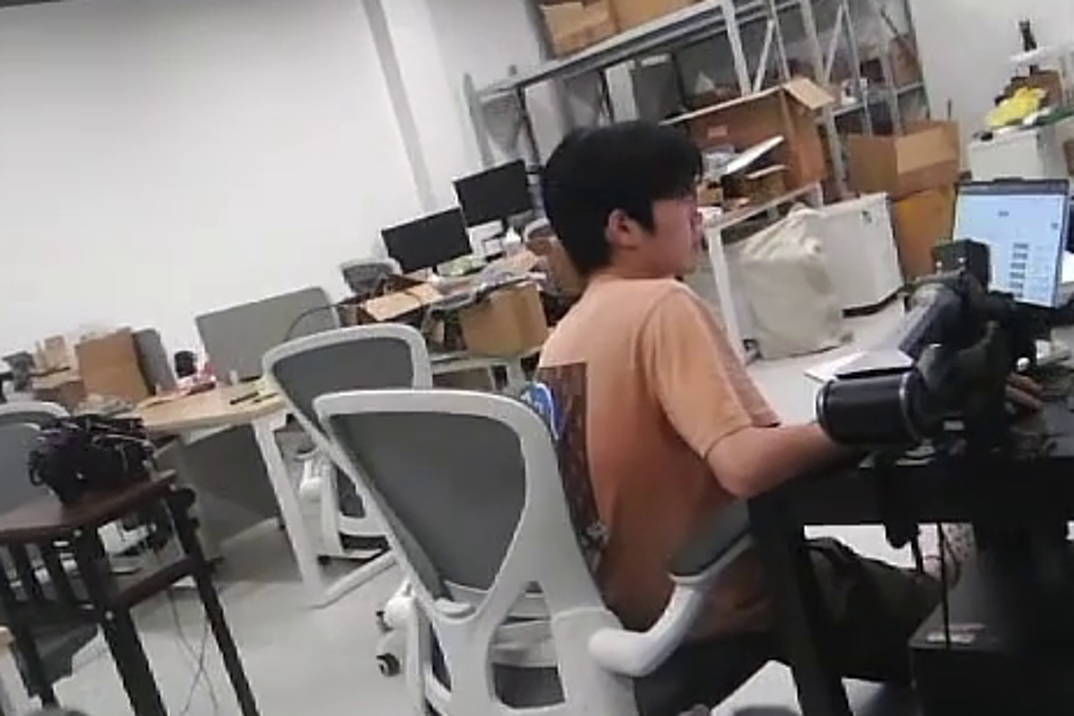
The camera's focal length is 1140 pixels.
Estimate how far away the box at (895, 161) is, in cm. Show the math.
Actual size ≈ 52.0 cm
Edge pixels: (850, 167), (959, 154)
Apparent size = √((959 - 850)² + (167 - 154)²) = 110 px
Depth = focal length × actual size / apparent size = 1140 × 52.0 / 110 = 538.9 cm
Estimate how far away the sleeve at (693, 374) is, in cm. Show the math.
Actual size ≈ 12.2 cm
Edge pixels: (655, 399), (732, 351)
Apparent size = √((732 - 655)² + (399 - 351)²) = 91 px
Depth = focal length × actual size / apparent size = 1140 × 12.2 / 91 = 152.8 cm
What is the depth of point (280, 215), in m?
5.81
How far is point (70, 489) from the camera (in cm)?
229.1
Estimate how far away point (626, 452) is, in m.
1.68
